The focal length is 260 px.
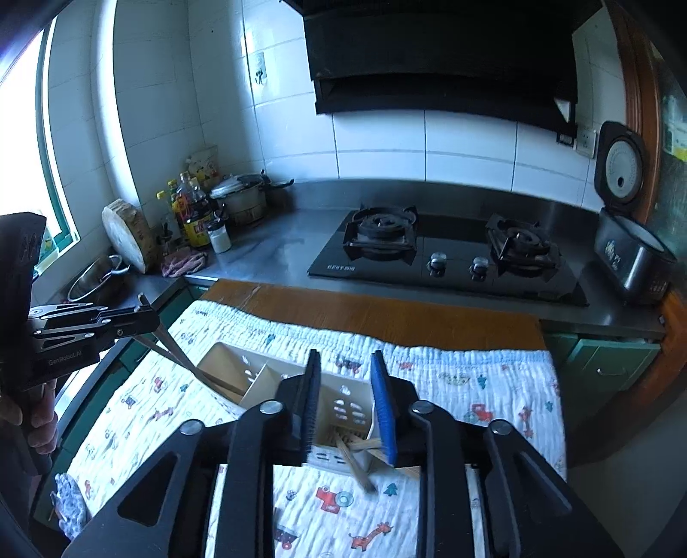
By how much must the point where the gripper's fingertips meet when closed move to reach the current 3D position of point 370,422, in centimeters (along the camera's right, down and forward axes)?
(3.1, 10.8, 14.0)

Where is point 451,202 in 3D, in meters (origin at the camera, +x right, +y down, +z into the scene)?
(0.390, -0.321, 0.850)

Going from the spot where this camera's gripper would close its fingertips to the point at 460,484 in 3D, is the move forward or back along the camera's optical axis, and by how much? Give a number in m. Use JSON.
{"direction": "back", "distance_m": 0.081}

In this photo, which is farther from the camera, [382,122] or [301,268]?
[382,122]

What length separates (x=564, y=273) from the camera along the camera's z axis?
0.552 m

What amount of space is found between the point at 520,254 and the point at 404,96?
590 mm

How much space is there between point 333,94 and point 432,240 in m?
0.588

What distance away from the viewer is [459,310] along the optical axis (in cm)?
48.9

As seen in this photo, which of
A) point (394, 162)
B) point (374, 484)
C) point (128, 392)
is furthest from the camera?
point (394, 162)

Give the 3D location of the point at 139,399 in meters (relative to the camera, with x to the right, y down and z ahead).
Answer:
(-0.385, 0.205, 0.363)

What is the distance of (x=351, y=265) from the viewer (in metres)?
0.670

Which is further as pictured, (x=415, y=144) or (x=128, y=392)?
(x=415, y=144)

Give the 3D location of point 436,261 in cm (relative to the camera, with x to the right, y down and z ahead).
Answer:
(22.5, -7.5, 60.5)

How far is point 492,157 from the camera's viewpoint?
0.718 metres

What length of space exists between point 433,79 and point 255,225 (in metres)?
0.831

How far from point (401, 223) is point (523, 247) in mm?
361

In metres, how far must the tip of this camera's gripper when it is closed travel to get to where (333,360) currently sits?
0.299

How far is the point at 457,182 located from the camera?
82.0 centimetres

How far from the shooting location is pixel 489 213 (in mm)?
818

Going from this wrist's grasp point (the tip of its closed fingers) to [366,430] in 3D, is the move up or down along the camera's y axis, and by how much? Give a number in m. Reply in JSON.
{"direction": "down", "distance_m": 0.131}

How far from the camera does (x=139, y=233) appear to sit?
657 millimetres

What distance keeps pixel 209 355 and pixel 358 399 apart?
0.174 meters

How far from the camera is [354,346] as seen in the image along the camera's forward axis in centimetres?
43.9

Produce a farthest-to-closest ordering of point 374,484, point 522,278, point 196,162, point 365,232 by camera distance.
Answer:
point 196,162 > point 365,232 > point 522,278 > point 374,484

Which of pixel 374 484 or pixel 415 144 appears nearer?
pixel 374 484

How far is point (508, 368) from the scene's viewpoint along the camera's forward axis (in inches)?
14.05

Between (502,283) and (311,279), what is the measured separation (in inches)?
18.55
